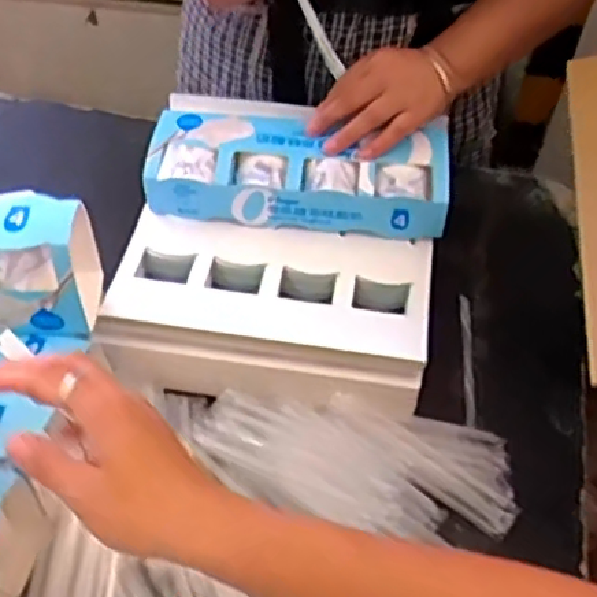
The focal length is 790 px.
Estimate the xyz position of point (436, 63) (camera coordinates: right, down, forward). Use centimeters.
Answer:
(12.4, -21.2, 71.3)

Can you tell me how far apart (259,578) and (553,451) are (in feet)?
1.120

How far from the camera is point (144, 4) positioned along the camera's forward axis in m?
1.089

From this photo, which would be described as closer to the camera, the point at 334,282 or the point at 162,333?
the point at 162,333

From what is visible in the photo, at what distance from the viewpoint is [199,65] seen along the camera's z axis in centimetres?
82.9

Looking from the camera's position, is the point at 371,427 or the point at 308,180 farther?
the point at 308,180

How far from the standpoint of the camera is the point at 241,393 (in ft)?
2.066

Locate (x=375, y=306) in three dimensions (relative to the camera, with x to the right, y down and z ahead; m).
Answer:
(0.068, 0.006, 0.707)

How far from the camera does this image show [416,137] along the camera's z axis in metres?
0.712

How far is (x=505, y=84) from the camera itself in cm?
130.3

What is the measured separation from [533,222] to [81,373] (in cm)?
53.4

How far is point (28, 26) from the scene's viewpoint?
1173 millimetres

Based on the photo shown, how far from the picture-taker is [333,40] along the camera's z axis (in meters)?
0.725

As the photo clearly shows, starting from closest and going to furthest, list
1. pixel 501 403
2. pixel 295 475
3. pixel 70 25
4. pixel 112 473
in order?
1. pixel 112 473
2. pixel 295 475
3. pixel 501 403
4. pixel 70 25

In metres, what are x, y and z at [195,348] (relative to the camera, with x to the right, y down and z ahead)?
(-0.082, 0.039, 0.631)

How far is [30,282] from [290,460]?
23.2 centimetres

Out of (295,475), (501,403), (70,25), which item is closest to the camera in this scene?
(295,475)

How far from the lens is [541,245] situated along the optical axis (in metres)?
0.808

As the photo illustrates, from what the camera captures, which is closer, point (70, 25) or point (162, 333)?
point (162, 333)

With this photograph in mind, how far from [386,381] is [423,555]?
0.231 meters

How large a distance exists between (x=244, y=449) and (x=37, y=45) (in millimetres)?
862

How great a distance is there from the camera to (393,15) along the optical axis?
2.342 feet

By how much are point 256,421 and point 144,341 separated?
10.8 cm
